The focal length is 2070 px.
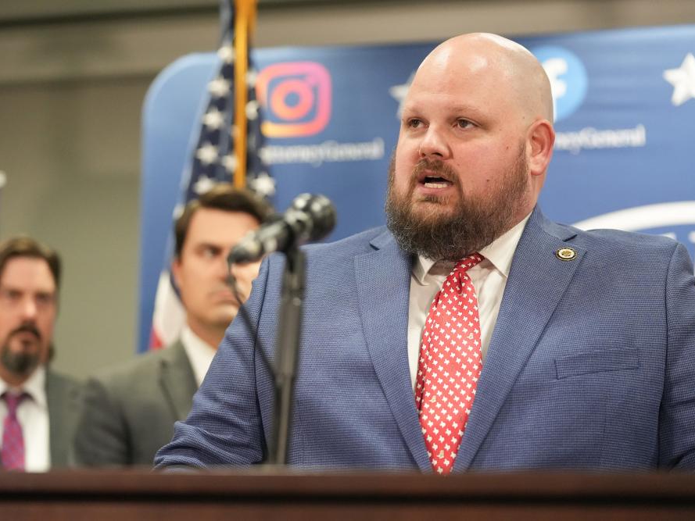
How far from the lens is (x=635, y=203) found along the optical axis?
823 cm

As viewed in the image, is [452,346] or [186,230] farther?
[186,230]

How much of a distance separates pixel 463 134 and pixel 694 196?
3.56m

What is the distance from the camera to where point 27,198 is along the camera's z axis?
545 inches

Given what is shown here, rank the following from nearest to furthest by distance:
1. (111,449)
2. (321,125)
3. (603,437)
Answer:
(603,437)
(111,449)
(321,125)

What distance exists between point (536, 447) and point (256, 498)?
175 cm

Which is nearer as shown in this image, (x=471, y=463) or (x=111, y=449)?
(x=471, y=463)

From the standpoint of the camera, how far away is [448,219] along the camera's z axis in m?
4.66

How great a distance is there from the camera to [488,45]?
484 cm

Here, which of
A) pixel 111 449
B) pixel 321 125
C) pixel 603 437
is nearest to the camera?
pixel 603 437

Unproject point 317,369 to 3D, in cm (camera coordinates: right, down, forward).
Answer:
(-6, 23, 442)

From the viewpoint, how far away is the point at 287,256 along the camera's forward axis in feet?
11.8

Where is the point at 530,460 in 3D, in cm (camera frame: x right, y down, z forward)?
(36, 40, 412)

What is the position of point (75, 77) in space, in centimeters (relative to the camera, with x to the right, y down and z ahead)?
(-181, -122, 1373)

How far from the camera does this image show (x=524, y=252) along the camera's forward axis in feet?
15.3

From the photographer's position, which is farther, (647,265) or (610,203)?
(610,203)

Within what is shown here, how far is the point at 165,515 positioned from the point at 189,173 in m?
6.54

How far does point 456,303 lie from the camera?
457 centimetres

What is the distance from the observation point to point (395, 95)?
8821 millimetres

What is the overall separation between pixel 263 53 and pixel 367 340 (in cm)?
512

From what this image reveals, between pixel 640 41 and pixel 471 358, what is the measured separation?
417 centimetres

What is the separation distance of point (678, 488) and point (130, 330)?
447 inches

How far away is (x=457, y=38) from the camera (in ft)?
16.0
